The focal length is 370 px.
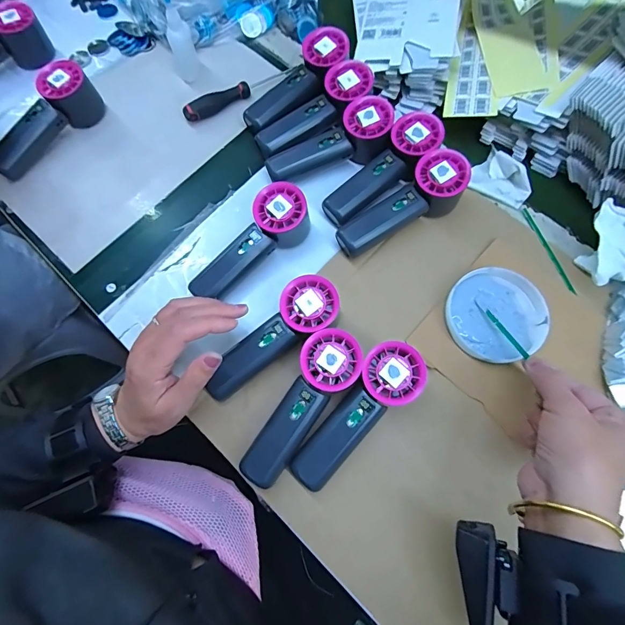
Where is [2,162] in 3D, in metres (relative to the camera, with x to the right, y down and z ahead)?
(-0.374, -0.180, 0.448)

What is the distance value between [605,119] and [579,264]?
150 millimetres

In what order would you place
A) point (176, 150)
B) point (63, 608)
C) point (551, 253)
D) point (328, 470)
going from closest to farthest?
point (63, 608)
point (328, 470)
point (551, 253)
point (176, 150)

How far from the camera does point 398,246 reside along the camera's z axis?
1.411 feet

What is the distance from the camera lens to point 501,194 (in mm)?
447

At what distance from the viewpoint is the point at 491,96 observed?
0.445 meters

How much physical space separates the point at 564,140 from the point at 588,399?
31.8cm

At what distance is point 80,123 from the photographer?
0.483 m

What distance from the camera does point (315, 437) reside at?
342mm

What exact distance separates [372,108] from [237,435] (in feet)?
1.270

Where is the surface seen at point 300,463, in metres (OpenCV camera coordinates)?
(-0.011, 0.137, 0.336)

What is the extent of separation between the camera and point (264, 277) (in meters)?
0.423

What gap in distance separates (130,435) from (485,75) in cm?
57.8

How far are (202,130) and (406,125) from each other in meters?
0.260

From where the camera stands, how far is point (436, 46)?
0.451 metres

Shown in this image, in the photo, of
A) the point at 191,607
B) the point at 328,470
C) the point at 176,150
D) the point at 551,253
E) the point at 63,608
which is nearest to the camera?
the point at 63,608

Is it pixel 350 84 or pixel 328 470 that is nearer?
pixel 328 470

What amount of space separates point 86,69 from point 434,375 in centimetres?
61.5

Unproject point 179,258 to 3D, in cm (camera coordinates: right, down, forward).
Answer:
(-15.6, -6.3, 43.5)

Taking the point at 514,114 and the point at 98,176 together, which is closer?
the point at 514,114

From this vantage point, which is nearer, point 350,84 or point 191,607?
point 191,607

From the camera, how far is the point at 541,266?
419mm

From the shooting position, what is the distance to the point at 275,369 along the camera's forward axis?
0.392 m
